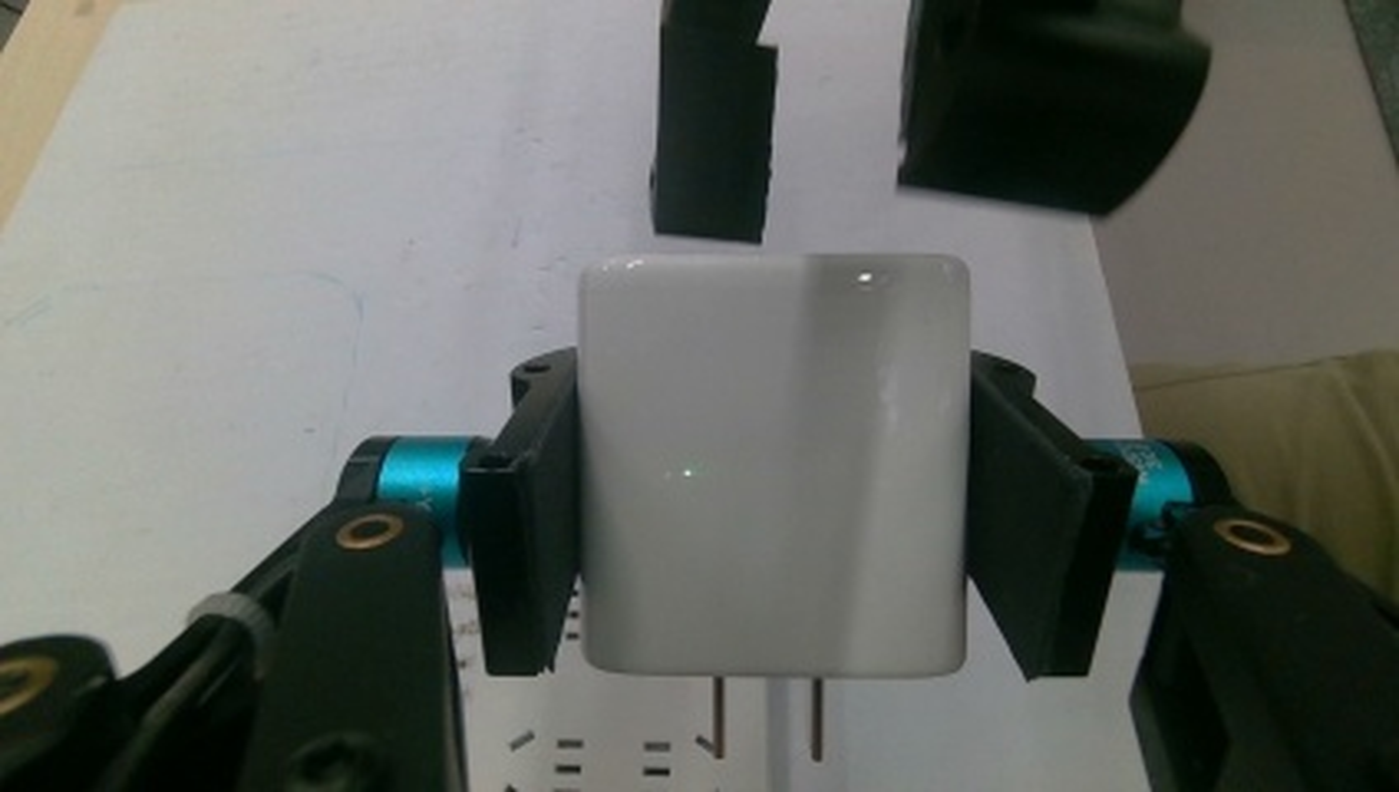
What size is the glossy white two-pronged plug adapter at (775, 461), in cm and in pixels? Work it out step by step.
True size ≈ 4.9 cm
Endpoints: (775, 259), (775, 674)
Size in pixels = 674 - 259 = 415 px
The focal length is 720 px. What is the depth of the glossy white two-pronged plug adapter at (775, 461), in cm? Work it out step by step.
Depth = focal length · true size / size in pixels = 720 · 4.9 / 415 = 8.5 cm
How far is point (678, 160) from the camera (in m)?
0.141
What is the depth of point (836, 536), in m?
0.079
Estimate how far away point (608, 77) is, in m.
0.341
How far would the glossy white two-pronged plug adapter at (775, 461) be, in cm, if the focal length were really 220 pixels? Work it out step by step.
Depth = focal length · true size / size in pixels = 220 · 4.9 / 415 = 2.6 cm
